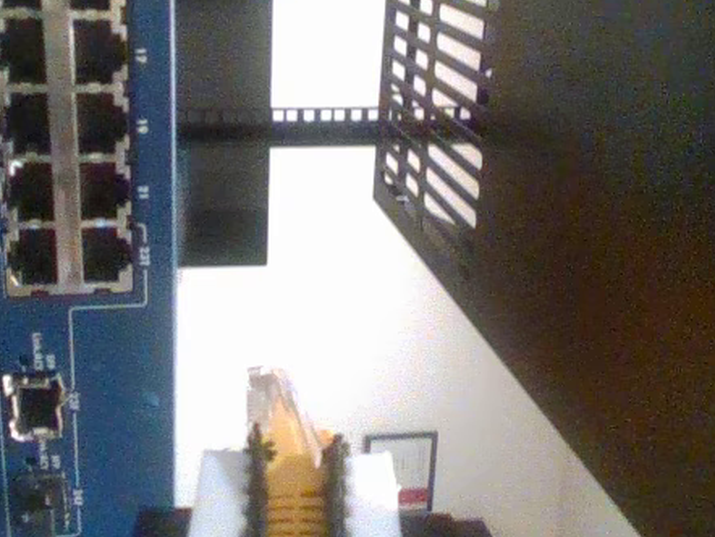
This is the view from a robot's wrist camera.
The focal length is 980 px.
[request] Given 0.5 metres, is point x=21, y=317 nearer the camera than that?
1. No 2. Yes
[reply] 2. Yes
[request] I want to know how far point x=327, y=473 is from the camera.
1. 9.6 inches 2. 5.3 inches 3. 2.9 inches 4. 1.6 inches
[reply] 2. 5.3 inches
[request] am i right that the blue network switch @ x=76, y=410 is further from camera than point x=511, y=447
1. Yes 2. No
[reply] 2. No
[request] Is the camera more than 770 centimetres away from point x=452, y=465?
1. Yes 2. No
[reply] 2. No
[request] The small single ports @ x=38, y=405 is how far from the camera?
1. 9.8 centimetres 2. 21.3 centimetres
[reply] 2. 21.3 centimetres
